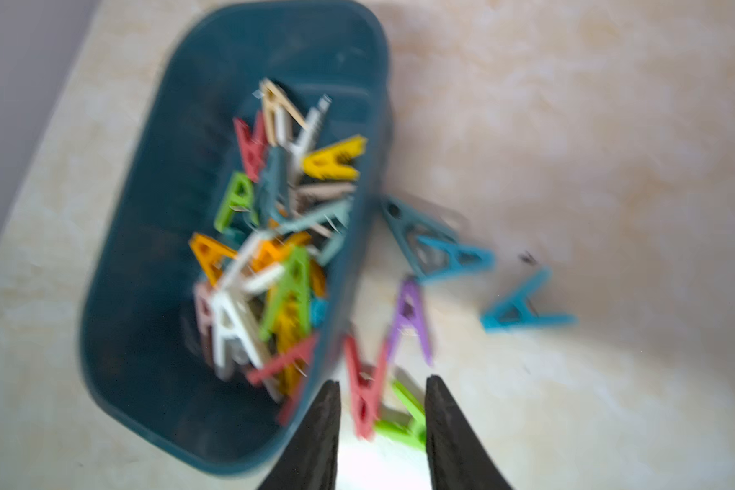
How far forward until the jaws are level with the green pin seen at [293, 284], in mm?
85mm.

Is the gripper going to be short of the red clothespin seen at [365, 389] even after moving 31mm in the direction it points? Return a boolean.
true

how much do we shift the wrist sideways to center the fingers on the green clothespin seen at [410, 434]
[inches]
0.6in to the right, more or less.

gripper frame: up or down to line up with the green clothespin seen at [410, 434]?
It's down.

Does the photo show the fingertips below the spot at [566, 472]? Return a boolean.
False.

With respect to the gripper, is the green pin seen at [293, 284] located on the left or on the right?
Going by the photo, left.

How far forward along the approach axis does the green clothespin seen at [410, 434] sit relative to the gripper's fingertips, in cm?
Close to 3.8cm.

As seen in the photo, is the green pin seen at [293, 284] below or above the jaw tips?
In the photo, the green pin seen at [293, 284] is above the jaw tips.

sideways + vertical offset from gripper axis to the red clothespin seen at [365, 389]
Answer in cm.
Move 1.3cm to the left and 6.7cm down.

